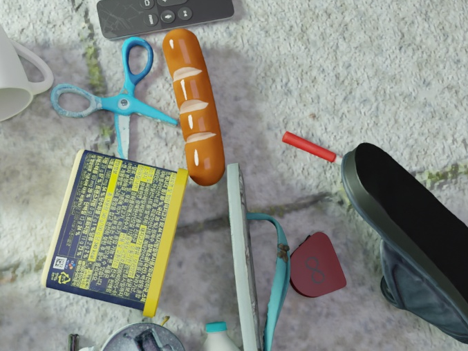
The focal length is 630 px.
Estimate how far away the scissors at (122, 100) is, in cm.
65.8
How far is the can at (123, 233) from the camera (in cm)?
59.4
